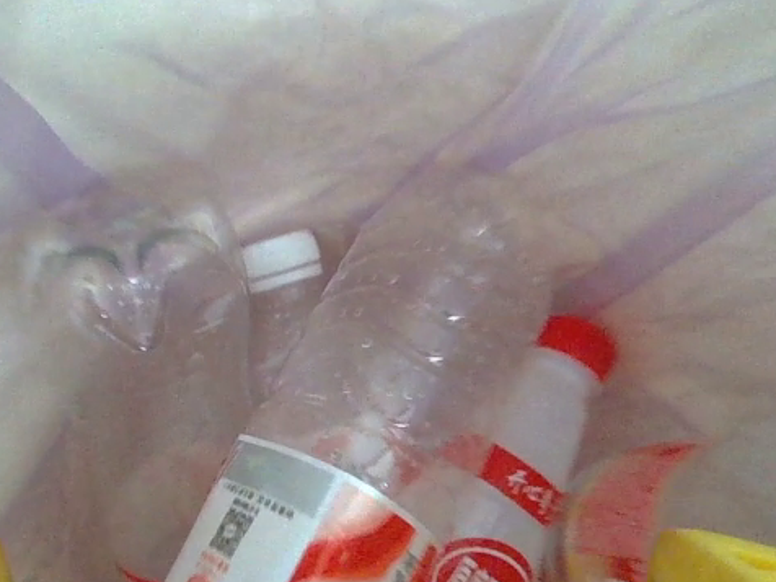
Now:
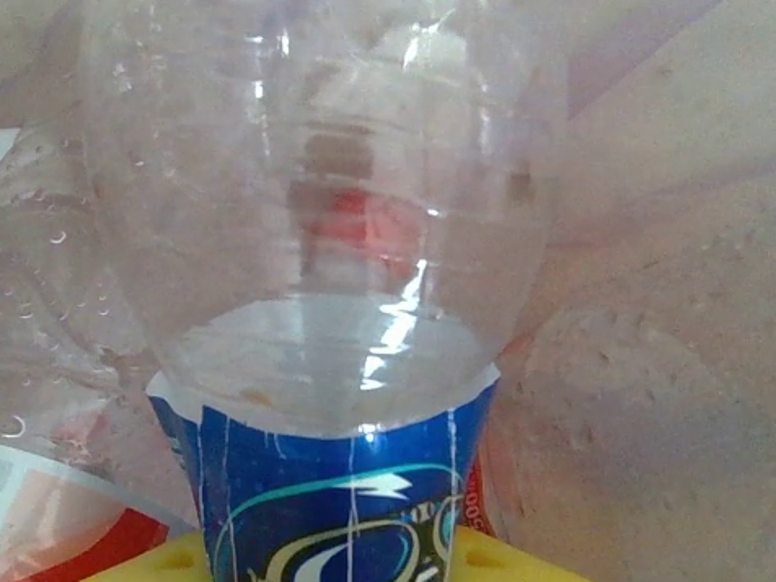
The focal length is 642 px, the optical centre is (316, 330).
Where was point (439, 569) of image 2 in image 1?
on the gripper
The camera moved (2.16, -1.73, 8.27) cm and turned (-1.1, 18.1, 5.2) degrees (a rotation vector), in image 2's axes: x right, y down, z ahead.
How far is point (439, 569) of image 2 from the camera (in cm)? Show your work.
In image 1: it moves with the camera, so can't triangulate
Estimated depth: about 6.4 cm
